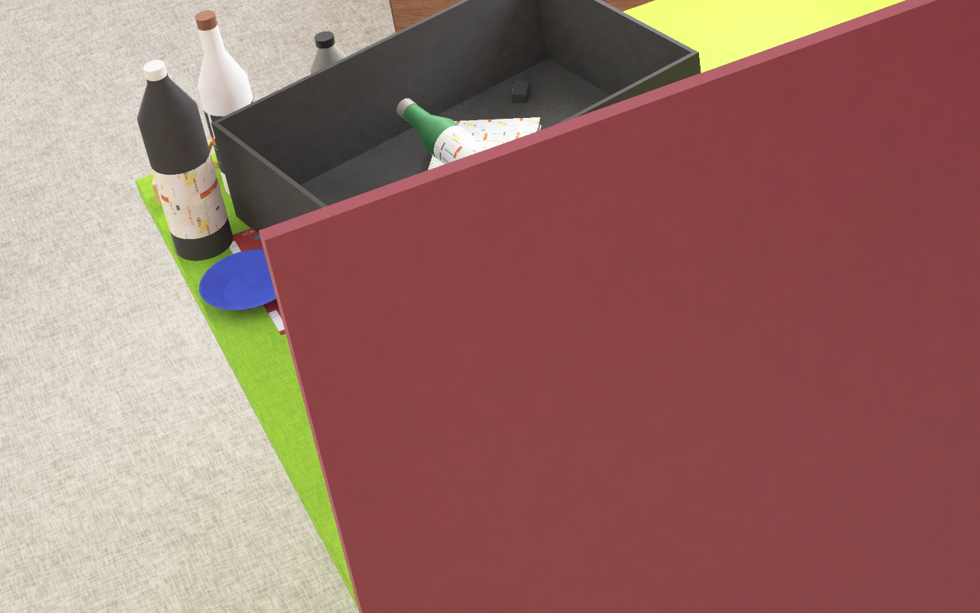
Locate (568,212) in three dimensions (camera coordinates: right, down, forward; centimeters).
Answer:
(8.3, -9.9, 220.2)

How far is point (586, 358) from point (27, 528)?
71.39 inches

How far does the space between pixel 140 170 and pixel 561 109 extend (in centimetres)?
172.7

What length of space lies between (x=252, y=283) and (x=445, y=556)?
75.2 centimetres

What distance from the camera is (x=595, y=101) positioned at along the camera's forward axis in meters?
3.268

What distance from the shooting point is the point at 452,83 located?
3.294m

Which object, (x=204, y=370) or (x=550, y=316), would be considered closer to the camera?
(x=550, y=316)

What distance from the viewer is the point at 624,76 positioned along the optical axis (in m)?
3.213

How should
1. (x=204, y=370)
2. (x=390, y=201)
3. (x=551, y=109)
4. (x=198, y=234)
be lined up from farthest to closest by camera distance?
(x=204, y=370)
(x=551, y=109)
(x=198, y=234)
(x=390, y=201)

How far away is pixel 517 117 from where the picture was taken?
10.708ft

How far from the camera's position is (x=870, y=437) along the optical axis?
2573 mm

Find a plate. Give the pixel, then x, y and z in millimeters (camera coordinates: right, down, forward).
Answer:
(238,282), at (-364, -35, 3020)

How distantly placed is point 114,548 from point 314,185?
3.026 ft

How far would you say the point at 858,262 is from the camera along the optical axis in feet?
7.895

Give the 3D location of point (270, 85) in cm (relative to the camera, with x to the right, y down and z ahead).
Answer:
(-52.1, -52.4, 494.6)

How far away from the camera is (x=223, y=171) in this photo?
318.6 centimetres

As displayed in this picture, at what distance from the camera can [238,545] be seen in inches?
145.81

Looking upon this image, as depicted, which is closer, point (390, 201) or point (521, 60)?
point (390, 201)
